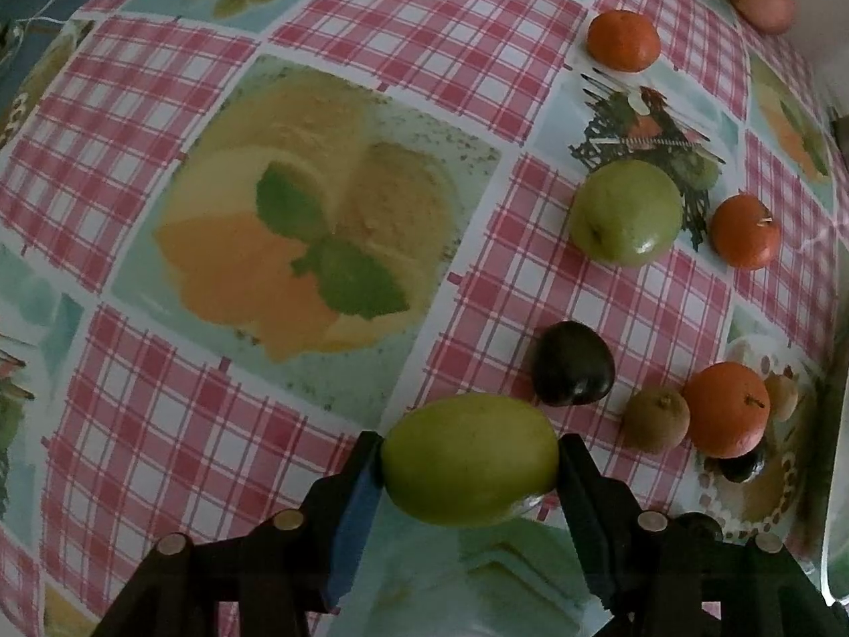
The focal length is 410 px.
the dark plum seen at (x=574, y=364) width:
0.029 m
front-most of the green fruit seen at (x=470, y=459), the dark plum seen at (x=574, y=364):
The green fruit
sensor-to-kiwi seen at (x=655, y=417) distance:
0.131 m
